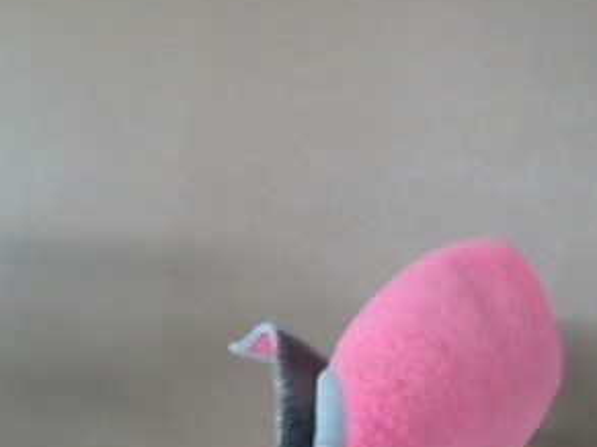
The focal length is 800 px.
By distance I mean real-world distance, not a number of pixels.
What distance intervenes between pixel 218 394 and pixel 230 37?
0.276 m

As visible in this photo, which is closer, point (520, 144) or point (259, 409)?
point (520, 144)

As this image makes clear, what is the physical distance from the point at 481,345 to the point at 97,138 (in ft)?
1.753

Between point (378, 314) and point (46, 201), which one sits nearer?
point (378, 314)

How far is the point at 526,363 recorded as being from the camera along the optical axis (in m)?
0.218

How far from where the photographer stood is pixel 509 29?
21.13 inches

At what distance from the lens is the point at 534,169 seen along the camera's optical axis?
0.517 metres

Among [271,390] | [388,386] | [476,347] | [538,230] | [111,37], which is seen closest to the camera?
[388,386]

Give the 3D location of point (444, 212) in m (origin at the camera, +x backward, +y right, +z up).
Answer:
(-0.541, 0.100, 0.007)

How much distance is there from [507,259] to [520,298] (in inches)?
0.56

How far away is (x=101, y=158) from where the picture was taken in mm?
678

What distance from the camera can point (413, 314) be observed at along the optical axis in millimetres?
202

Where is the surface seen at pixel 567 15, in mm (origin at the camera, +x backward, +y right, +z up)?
(-521, 177, 137)

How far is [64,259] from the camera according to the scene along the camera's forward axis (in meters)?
0.684

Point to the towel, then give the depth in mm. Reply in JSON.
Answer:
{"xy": [446, 400], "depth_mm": 188}

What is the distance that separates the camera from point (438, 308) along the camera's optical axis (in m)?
0.205

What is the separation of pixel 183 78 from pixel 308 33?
0.112 meters

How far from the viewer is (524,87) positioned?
52.7cm
